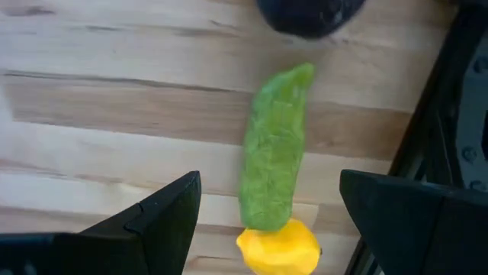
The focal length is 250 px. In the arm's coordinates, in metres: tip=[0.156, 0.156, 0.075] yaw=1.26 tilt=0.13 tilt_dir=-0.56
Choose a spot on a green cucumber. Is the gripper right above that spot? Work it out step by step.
Green cucumber: pixel (274, 150)
Going straight down, the gripper lands at: (267, 131)
Offset right in the image ≈ 0.005 m
Offset up in the image ≈ -0.012 m
Image right, in the arm's axes = (cos(yaw), sin(yaw)) = (cos(1.26), sin(1.26)) = (0.306, 0.952)
Image up, in the arm's axes = (-sin(yaw), cos(yaw)) = (-0.952, 0.306)
Move = offset right × image right + offset up × image up = 0.005 × (0.306, 0.952) + (-0.012) × (-0.952, 0.306) = (0.013, 0.001) m
New position = tip + move = (0.156, 0.156) + (0.013, 0.001) = (0.169, 0.157) m
Length of the move = √(0.013² + 0.001²) = 0.013 m
Lined up (within 0.02 m)? 0.013 < 0.02, so yes
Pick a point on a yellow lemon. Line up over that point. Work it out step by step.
Yellow lemon: pixel (278, 246)
Going straight down, the gripper lands at: (267, 131)
Offset right in the image ≈ 0.013 m
Offset up in the image ≈ -0.102 m
Image right, in the arm's axes = (cos(yaw), sin(yaw)) = (cos(1.26), sin(1.26)) = (0.306, 0.952)
Image up, in the arm's axes = (-sin(yaw), cos(yaw)) = (-0.952, 0.306)
Move = offset right × image right + offset up × image up = 0.013 × (0.306, 0.952) + (-0.102) × (-0.952, 0.306) = (0.101, -0.019) m
New position = tip + move = (0.156, 0.156) + (0.101, -0.019) = (0.257, 0.137) m
Length of the move = √(0.101² + (-0.019)²) = 0.103 m
Lined up to begin with (within 0.02 m)? 0.103 ≥ 0.02, so no
